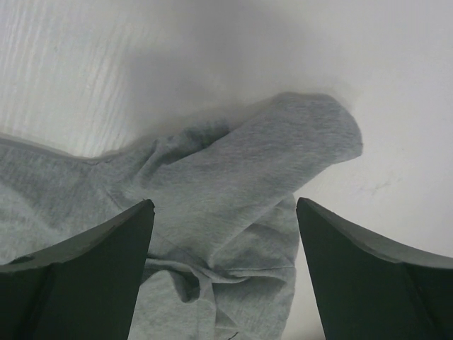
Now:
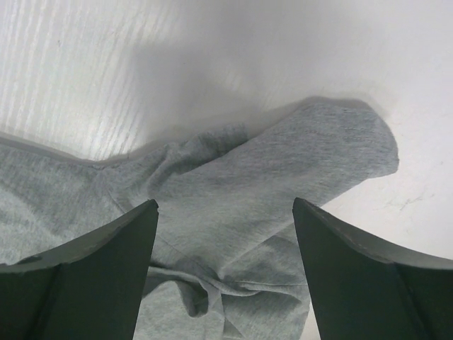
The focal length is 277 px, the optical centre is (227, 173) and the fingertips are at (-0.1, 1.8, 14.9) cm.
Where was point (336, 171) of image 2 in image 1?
[308, 155]
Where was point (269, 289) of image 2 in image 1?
[256, 274]
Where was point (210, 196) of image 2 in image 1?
[197, 182]
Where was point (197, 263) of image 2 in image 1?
[187, 254]
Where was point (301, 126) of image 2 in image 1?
[276, 117]
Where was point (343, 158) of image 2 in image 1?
[313, 143]
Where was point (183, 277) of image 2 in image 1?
[175, 266]
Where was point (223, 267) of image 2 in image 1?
[212, 254]
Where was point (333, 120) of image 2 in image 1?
[302, 111]
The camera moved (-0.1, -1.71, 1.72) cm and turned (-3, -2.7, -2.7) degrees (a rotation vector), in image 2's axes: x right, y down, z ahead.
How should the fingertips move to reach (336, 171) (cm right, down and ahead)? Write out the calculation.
Same point in image 1: (308, 155)
Lens distortion: small
With the camera's turn undone = (308, 155) rotated by (3, 2.7, 2.7) degrees = (324, 144)
Shift in y = 144 − 171 = -27 px
Pixels from centre = 144 − 173 = -29 px
Depth = (focal length × move down − pixels from centre × move ahead) / shift = (277 × (-1.71) − (-29) × 1.72) / (-27) = (-473.67 − (-49.88)) / (-27) = -423.79 / (-27) = 15.7 cm
Right of the camera = (x − centre x) × depth / focal length = (336 − 227) × 15.7 / 277 = 6.2 cm
Down from the camera = (y − centre y) × depth / focal length = (171 − 173) × 15.7 / 277 = -0.1 cm
Offset = (right, down, depth) − fingertips = (6.2, -0.1, 15.7) − (-0.1, 1.8, 14.9) = (6.3, -1.9, 0.8) cm
Is that point where the fingertips would close? no
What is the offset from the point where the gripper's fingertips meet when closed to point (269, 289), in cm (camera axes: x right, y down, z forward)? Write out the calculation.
Same point in image 1: (256, 274)
Lens distortion: small
With the camera's turn undone = (256, 274) rotated by (3, 2.7, 2.7) degrees = (264, 260)
Shift in y = 260 − 289 = -29 px
Pixels from centre = 260 − 173 = 87 px
Depth = (focal length × move down − pixels from centre × move ahead) / shift = (277 × (-1.71) − 87 × 1.72) / (-29) = (-473.67 − 149.64) / (-29) = -623.31 / (-29) = 21.5 cm
Right of the camera = (x − centre x) × depth / focal length = (269 − 227) × 21.5 / 277 = 3.3 cm
Down from the camera = (y − centre y) × depth / focal length = (289 − 173) × 21.5 / 277 = 9.0 cm
Offset = (right, down, depth) − fingertips = (3.3, 9.0, 21.5) − (-0.1, 1.8, 14.9) = (3.4, 7.2, 6.6) cm
Is that point where the fingertips would close? no
